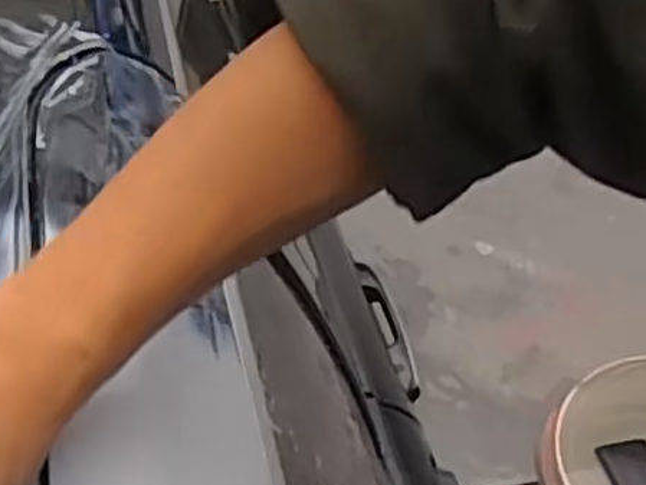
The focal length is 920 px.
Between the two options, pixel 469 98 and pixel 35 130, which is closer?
pixel 469 98

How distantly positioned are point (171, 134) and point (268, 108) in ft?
0.135

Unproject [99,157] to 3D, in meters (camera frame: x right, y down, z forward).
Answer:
(-0.127, -0.048, 0.511)

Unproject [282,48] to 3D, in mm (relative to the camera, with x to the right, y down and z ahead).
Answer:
(-16, -70, 339)

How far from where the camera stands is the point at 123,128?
0.541 metres

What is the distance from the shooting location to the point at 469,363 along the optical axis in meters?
2.456

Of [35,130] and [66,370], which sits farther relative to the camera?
[35,130]

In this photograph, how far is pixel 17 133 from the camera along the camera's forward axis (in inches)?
19.90

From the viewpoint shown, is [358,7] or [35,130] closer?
[358,7]

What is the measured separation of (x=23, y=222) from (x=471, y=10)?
0.854ft

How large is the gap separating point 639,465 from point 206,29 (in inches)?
34.84

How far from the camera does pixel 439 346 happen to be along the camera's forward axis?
2433mm

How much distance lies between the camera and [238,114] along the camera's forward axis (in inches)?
12.94

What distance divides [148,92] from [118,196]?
258 mm

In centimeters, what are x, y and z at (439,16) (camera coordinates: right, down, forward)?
(3.6, -7.2, 30.5)

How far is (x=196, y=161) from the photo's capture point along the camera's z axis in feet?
1.073

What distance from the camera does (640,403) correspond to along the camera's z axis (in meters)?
1.263

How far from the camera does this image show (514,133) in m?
0.345

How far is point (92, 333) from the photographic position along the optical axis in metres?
0.327

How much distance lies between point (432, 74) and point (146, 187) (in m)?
0.109

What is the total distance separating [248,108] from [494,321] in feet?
7.442
